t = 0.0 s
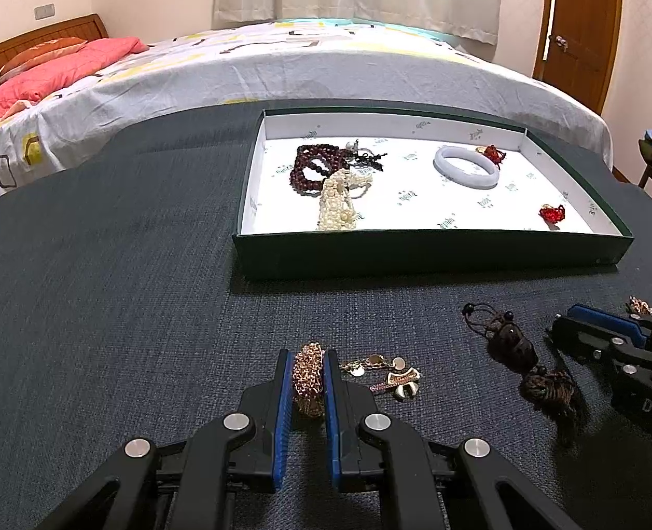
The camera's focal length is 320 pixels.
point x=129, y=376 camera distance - 13.6 centimeters
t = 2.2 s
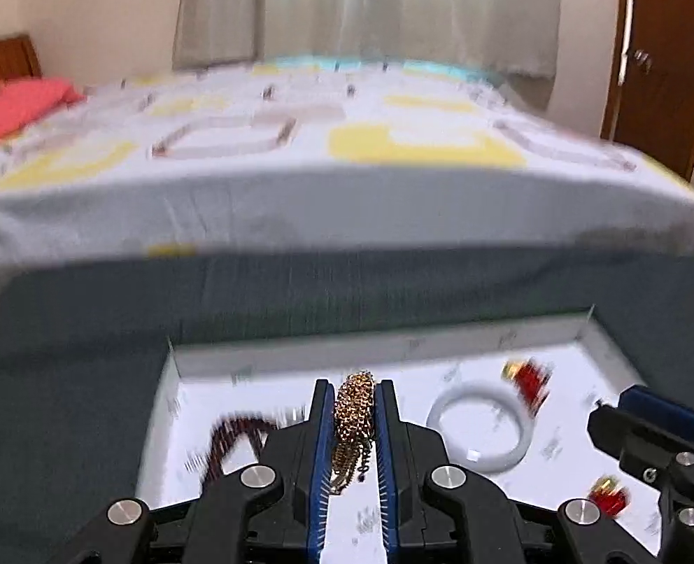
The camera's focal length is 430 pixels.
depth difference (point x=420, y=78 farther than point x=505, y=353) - 105.7 centimeters
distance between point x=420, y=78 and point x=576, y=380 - 134.0 centimeters
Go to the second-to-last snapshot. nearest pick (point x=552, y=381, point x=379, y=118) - Point x=552, y=381
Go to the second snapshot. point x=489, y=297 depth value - 40.8 centimeters
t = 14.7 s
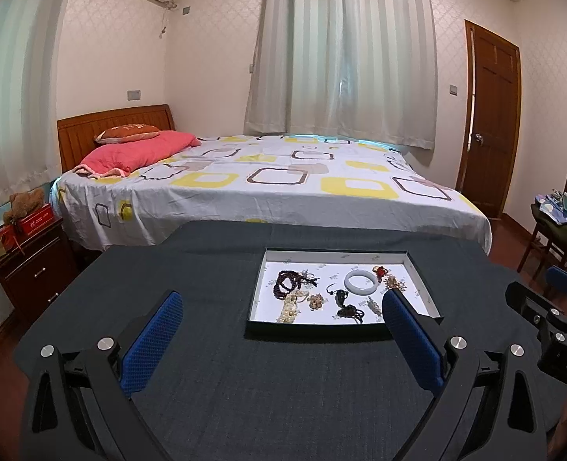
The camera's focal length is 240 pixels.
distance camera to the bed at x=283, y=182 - 84.8 centimeters
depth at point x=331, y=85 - 167.1 centimeters
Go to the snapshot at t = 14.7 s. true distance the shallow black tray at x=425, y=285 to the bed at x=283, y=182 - 58.8 centimeters
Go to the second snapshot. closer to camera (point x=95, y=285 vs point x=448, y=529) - Point x=448, y=529
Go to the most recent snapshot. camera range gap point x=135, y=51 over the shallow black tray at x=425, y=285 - 94.7 centimeters
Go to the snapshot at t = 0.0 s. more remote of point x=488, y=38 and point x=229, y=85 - Point x=488, y=38
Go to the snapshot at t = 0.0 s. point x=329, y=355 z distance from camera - 11.2 centimeters
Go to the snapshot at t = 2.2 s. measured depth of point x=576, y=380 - 29.0 centimeters
